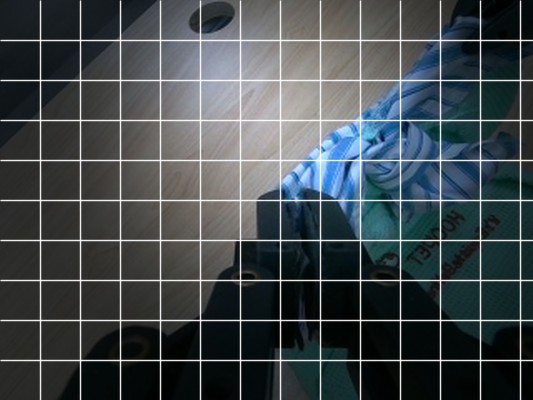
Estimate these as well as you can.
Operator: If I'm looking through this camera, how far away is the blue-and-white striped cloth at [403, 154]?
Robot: 10.1cm
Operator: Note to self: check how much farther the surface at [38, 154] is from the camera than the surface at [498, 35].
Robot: 20.6cm
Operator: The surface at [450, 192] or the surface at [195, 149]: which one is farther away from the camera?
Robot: the surface at [195, 149]
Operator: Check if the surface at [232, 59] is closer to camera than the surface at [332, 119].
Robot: no
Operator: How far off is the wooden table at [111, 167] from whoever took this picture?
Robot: 30.2cm
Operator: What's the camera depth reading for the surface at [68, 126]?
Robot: 33.5cm
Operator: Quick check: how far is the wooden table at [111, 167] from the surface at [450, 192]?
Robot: 26.6cm
